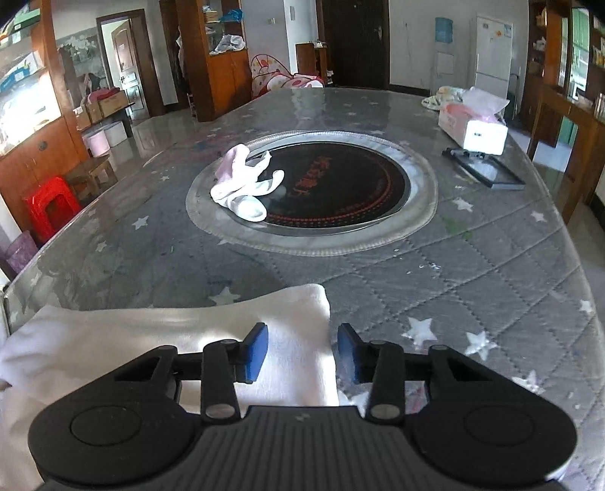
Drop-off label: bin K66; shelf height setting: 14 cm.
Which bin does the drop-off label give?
Bin K66
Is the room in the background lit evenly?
No, the left side has bright glare while other parts of the room are dimmer.
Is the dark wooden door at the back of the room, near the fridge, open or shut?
It looks shut.
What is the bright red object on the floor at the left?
It is a red plastic stool.
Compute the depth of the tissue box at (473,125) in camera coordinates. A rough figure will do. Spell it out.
Fourteen inches
